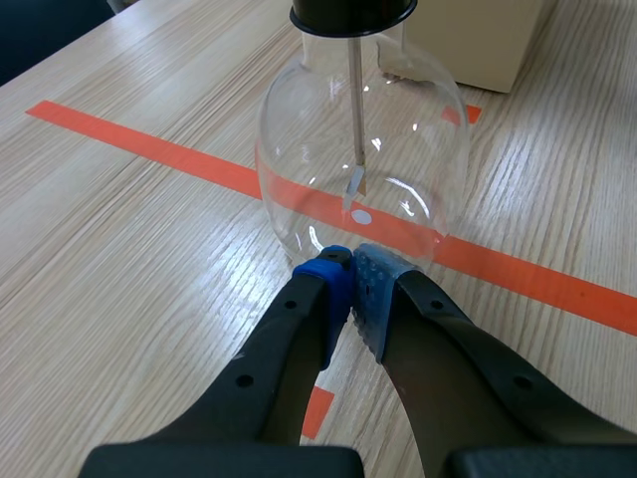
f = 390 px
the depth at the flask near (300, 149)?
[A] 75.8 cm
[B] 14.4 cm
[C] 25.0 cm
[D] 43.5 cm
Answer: B
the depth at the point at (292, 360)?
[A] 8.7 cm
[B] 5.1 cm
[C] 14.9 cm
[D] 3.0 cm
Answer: A
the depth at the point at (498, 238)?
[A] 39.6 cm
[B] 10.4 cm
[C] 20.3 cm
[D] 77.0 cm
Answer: C
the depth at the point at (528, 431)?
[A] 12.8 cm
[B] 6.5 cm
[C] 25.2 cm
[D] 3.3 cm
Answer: B
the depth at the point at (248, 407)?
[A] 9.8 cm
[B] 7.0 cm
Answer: B
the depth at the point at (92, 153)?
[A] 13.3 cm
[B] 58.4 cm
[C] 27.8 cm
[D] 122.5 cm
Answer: C
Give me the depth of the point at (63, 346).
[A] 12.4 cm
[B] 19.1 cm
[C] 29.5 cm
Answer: B
